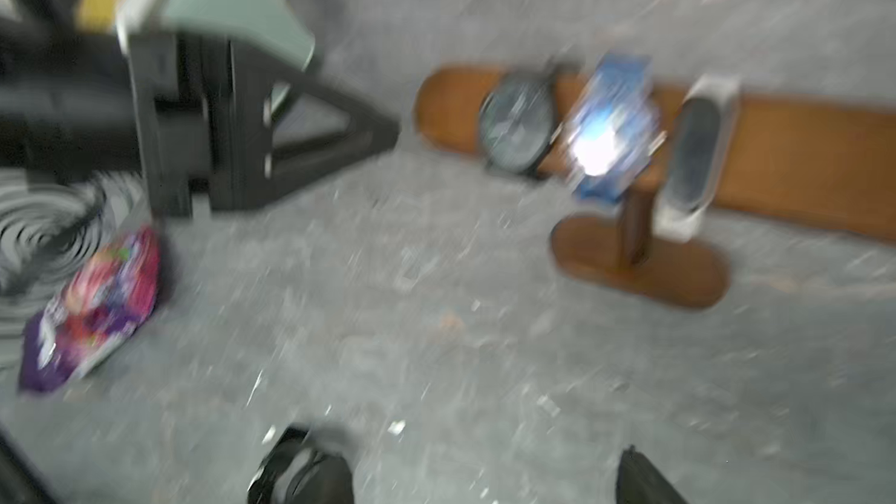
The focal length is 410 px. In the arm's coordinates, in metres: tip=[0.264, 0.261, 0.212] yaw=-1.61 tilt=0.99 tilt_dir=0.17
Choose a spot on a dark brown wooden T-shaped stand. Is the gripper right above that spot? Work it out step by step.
Dark brown wooden T-shaped stand: pixel (605, 251)
Going straight down, the gripper lands at: (584, 476)
Gap right in the image ≈ 0.032 m
Gap up in the image ≈ 0.138 m
Image right, in the arm's axes = (cos(yaw), sin(yaw)) = (cos(-1.61), sin(-1.61)) = (-0.039, -0.999)
Image up, in the arm's axes = (-sin(yaw), cos(yaw)) = (0.999, -0.039)
Move = gap right × image right + gap up × image up = 0.032 × (-0.039, -0.999) + 0.138 × (0.999, -0.039) = (0.137, -0.037) m
Target = tip + move = (0.264, 0.261) + (0.137, -0.037) = (0.401, 0.224) m
Distance to move = √(0.137² + (-0.037)²) = 0.142 m
Lined up (within 0.02 m)? 0.142 ≥ 0.02, so no
